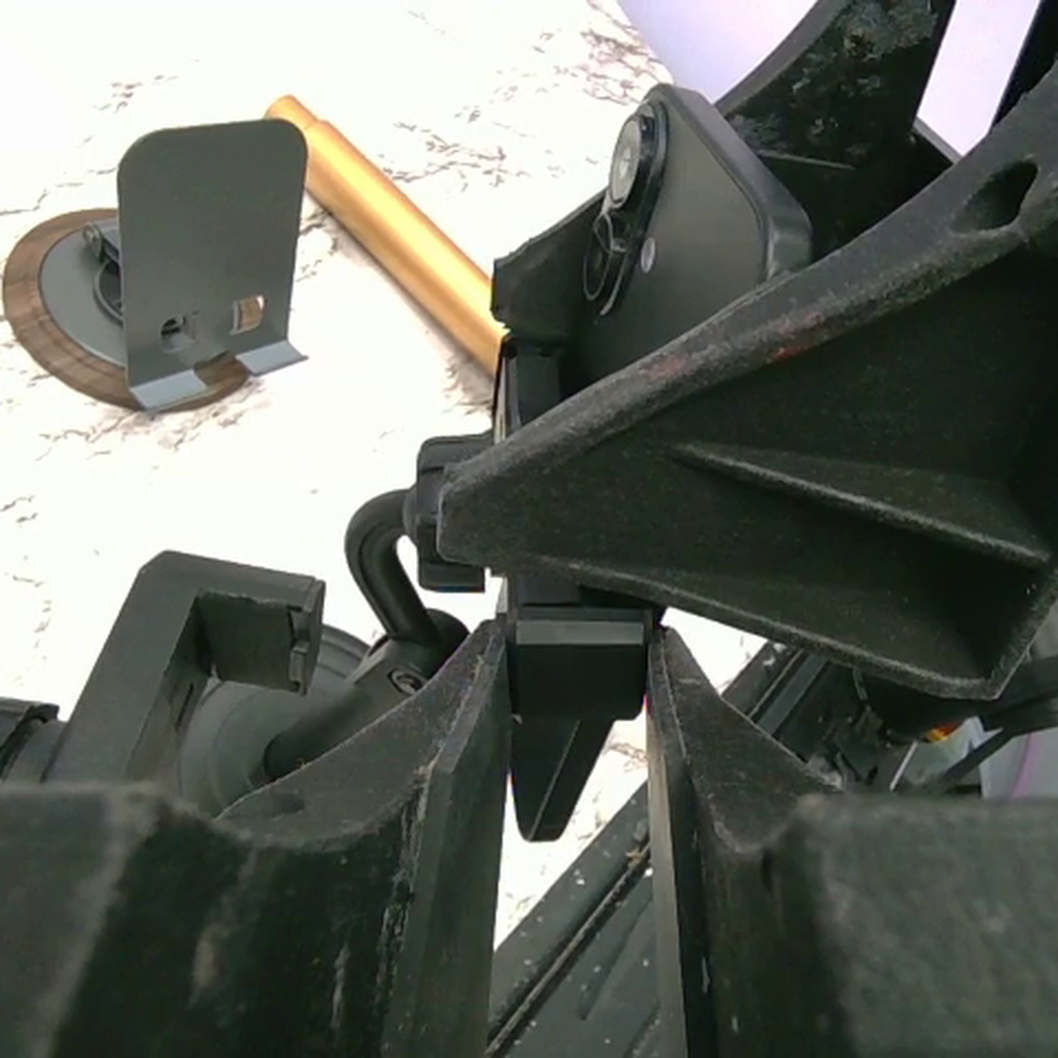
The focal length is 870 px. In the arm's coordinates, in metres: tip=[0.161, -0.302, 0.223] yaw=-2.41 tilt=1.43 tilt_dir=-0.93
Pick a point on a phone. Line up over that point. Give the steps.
Phone: pixel (668, 221)
Where the gripper would land: (581, 648)
Offset right in the picture ≈ -0.014 m, ignoring height (the point only appears right of the landing spot because of the viewpoint)
Offset up in the picture ≈ 0.055 m
Picture right, in the arm's axes = (cos(yaw), sin(yaw)) = (cos(-2.41), sin(-2.41)) = (-0.744, -0.668)
Picture up, in the arm's axes = (-sin(yaw), cos(yaw)) = (0.668, -0.744)
Move = offset right · picture right + offset up · picture up = -0.014 · (-0.744, -0.668) + 0.055 · (0.668, -0.744) = (0.047, -0.032) m
New position = tip + move = (0.161, -0.302) + (0.047, -0.032) = (0.208, -0.334) m
Distance to move = √(0.047² + (-0.032)²) = 0.057 m
Lined up before moving (within 0.02 m)? 0.057 ≥ 0.02, so no
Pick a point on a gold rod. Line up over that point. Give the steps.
Gold rod: pixel (384, 221)
Where the gripper would land: (581, 648)
Offset right in the picture ≈ -0.009 m
Offset up in the picture ≈ 0.281 m
Picture right, in the arm's axes = (cos(yaw), sin(yaw)) = (cos(-2.41), sin(-2.41)) = (-0.744, -0.668)
Picture up, in the arm's axes = (-sin(yaw), cos(yaw)) = (0.668, -0.744)
Move = offset right · picture right + offset up · picture up = -0.009 · (-0.744, -0.668) + 0.281 · (0.668, -0.744) = (0.194, -0.203) m
New position = tip + move = (0.161, -0.302) + (0.194, -0.203) = (0.355, -0.505) m
Distance to move = √(0.194² + (-0.203)²) = 0.281 m
Lined up before moving (within 0.02 m)? 0.281 ≥ 0.02, so no
